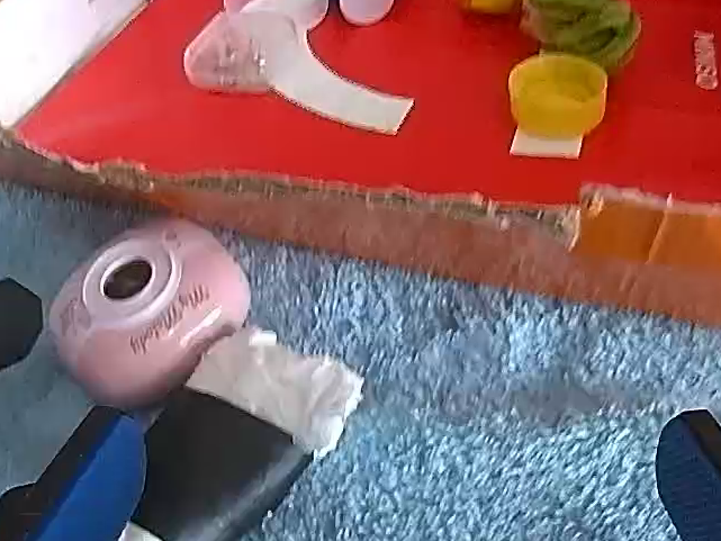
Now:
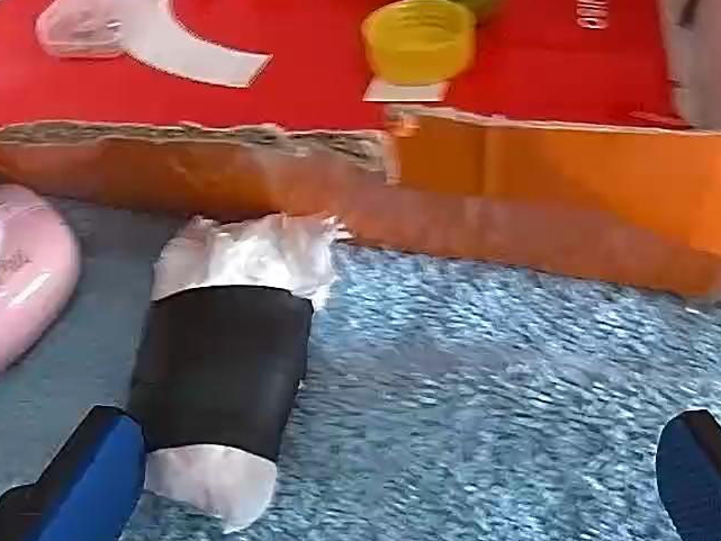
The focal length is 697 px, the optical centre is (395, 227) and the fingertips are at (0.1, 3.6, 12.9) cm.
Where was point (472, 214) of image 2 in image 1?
[626, 274]
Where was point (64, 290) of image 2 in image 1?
[234, 324]
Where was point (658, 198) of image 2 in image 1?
out of view
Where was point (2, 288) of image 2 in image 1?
[181, 322]
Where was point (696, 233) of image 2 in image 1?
out of view
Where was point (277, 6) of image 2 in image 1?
[413, 49]
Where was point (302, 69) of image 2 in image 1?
[444, 116]
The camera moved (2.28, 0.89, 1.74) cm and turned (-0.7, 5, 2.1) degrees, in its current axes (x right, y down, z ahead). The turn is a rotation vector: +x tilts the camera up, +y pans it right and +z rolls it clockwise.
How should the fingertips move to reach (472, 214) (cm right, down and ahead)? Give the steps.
In image 1: (626, 274)
Lens distortion: too large to triangulate
Depth by eye: about 12.9 cm
Right of the camera = (x - centre x) * depth / focal length = (472 - 395) * 12.9 / 697 = 1.4 cm
Down from the camera = (y - centre y) * depth / focal length = (214 - 227) * 12.9 / 697 = -0.2 cm
From the fingertips = (right, down, depth) - fingertips = (1.4, -0.2, 12.9) - (0.1, 3.6, 12.9) = (1.3, -3.8, 0.0) cm
Between the fingers? no
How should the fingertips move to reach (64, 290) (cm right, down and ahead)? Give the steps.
In image 1: (234, 324)
Lens distortion: too large to triangulate
Depth by eye: about 13.9 cm
Right of the camera: about -7.2 cm
Down from the camera: about 1.4 cm
From the fingertips = (right, down, depth) - fingertips = (-7.2, 1.4, 13.9) - (0.1, 3.6, 12.9) = (-7.3, -2.2, 1.0) cm
Between the fingers? no
